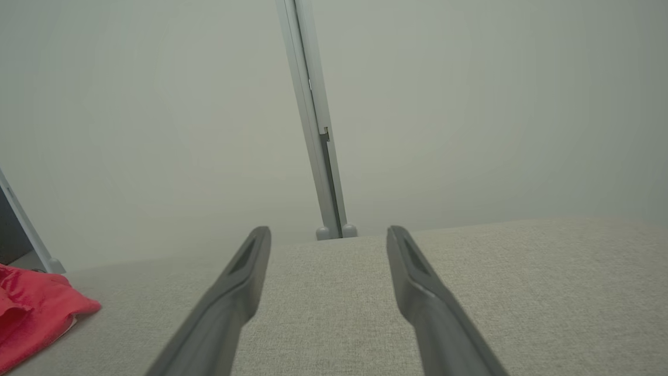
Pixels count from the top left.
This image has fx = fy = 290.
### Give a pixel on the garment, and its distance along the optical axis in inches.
[2, 313], 11 inches

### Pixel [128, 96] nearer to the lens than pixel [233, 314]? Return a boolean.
false

